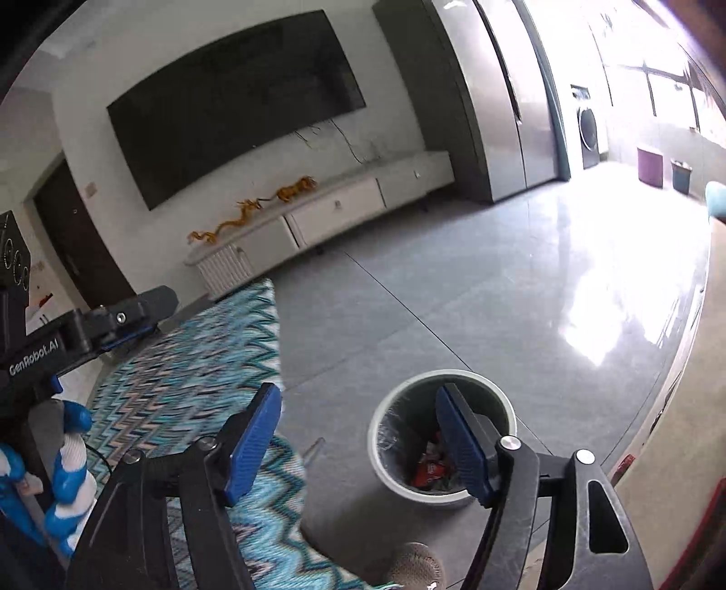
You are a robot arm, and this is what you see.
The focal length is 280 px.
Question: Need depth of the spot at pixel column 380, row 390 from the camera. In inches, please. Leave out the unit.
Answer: 32.8

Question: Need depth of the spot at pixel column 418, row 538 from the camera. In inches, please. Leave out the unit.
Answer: 18.1

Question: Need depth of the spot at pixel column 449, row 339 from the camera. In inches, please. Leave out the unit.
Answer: 35.1

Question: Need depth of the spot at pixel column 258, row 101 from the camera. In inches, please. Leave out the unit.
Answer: 48.9

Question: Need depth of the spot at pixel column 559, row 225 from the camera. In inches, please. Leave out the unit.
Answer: 46.5

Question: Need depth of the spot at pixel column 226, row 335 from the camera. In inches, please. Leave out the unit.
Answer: 16.9

